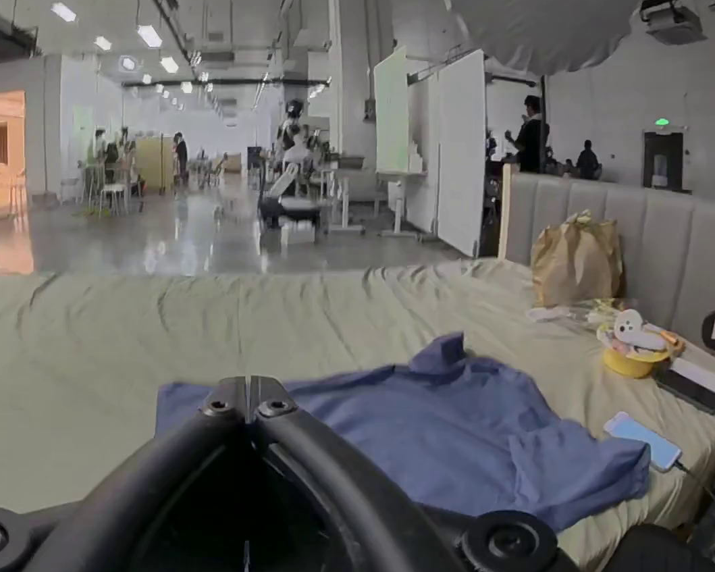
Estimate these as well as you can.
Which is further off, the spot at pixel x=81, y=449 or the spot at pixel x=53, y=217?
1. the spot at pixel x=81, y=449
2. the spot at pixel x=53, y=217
2
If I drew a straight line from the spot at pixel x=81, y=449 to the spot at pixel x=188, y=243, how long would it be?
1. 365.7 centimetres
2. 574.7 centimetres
1
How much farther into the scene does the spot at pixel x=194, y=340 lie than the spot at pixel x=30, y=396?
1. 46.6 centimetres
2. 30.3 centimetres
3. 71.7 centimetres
2
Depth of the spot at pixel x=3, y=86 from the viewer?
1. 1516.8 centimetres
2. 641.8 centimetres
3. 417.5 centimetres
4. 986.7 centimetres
3
